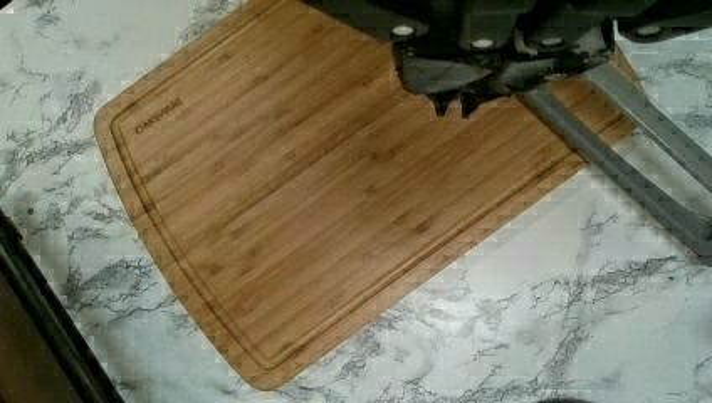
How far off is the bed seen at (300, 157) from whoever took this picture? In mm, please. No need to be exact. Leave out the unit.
bed not found

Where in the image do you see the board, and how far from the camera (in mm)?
(336, 193), 436mm

